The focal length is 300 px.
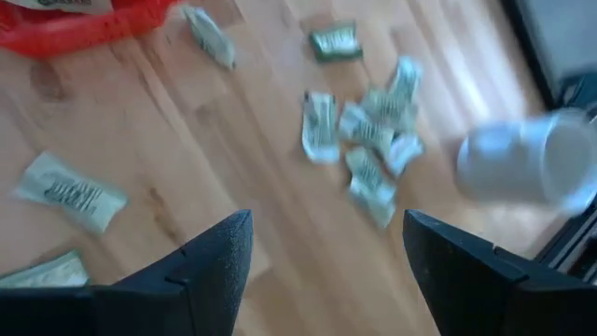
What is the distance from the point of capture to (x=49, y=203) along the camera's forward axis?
20.3 centimetres

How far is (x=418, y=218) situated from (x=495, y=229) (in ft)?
1.096

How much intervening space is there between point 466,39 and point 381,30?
0.123 meters

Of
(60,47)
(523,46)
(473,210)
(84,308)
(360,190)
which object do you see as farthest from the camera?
(523,46)

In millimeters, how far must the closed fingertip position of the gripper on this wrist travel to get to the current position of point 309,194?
166

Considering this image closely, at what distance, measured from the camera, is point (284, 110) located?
0.270 metres

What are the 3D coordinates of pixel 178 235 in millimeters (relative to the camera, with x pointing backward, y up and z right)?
(-233, -52, -96)

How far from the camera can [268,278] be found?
257mm

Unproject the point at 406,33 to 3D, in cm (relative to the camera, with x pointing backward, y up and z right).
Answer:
(-32.4, 14.6, 11.1)

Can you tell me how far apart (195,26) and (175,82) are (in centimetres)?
4.7

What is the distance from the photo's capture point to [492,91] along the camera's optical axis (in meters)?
0.369

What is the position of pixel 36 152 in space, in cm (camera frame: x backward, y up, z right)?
(-20.3, 1.1, -18.0)

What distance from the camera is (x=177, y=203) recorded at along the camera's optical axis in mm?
234

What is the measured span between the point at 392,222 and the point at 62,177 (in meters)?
0.279

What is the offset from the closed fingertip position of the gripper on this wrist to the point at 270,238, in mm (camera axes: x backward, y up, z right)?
(-151, -41, -38)

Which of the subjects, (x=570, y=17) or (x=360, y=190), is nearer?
(x=360, y=190)

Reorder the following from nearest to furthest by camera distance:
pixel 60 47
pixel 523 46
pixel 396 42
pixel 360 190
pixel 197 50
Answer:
pixel 60 47 → pixel 197 50 → pixel 360 190 → pixel 396 42 → pixel 523 46

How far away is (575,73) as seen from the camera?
0.401 m

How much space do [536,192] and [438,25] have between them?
8.10 inches

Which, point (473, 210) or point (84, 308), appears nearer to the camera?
point (84, 308)

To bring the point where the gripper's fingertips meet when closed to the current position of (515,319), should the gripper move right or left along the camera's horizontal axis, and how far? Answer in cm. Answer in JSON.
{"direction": "right", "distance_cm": 3.1}

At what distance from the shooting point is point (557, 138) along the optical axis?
0.975 feet

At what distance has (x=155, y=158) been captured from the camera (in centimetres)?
23.0

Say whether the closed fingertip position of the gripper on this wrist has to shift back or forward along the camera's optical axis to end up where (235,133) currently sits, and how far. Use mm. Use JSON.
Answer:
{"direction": "forward", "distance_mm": 144}

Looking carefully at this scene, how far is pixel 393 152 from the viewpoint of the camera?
11.98 inches

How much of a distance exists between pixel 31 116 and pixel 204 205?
0.130 meters

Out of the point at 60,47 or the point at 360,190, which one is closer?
the point at 60,47
